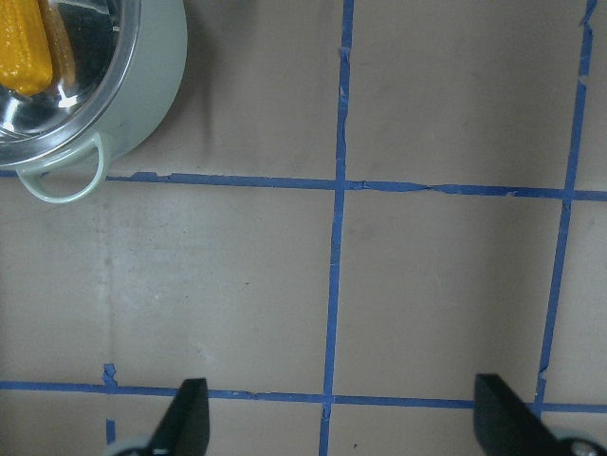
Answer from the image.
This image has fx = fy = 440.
Input: How far away does point (381, 149) sit from the point where this was shot? I need it in m.
Output: 0.446 metres
Input: How far away does point (430, 177) sit from the point where this was shot? I need it in m.
Output: 0.450 metres
Input: How far away does point (437, 255) sit from the point where this was shot? I need it in m.
Output: 0.462 metres
Input: How far away does point (5, 88) sit from the point where this was shot? I need it in m.
Output: 0.382 metres
Input: How far away does point (172, 262) sit from the point where this was shot? I need it in m.
Output: 0.466 metres
Input: How far away does point (34, 74) sit from the point where this was shot? I need it in m.
Output: 0.360 metres
